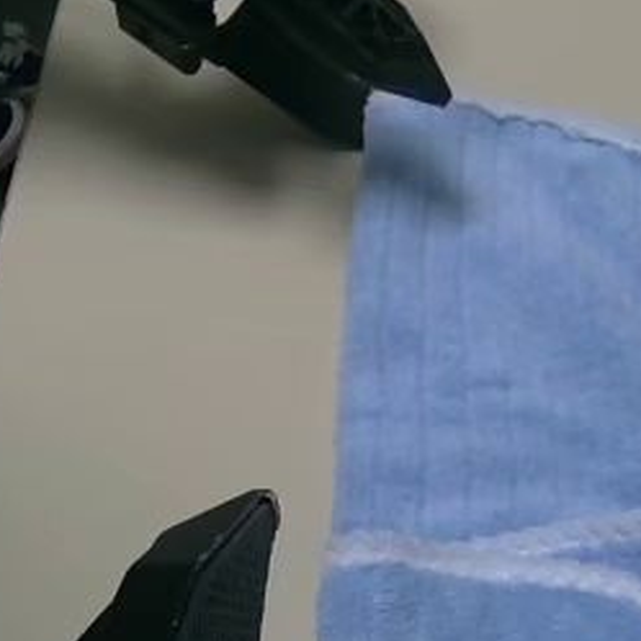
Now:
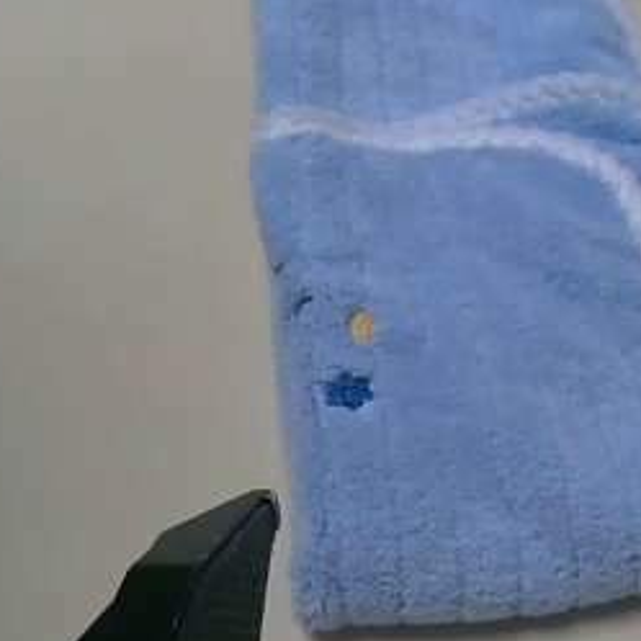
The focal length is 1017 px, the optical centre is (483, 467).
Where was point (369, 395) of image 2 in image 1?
out of view
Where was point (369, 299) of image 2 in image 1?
out of view
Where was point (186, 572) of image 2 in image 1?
on the gripper
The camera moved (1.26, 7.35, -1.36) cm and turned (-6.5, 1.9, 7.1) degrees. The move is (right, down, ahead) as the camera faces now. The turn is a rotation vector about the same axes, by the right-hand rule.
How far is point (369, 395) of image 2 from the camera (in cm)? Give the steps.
Match in image 1: out of view, so can't triangulate
Estimated depth ≈ 20.0 cm
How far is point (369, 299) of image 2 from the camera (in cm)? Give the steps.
Match in image 1: out of view, so can't triangulate
Estimated depth ≈ 21.0 cm
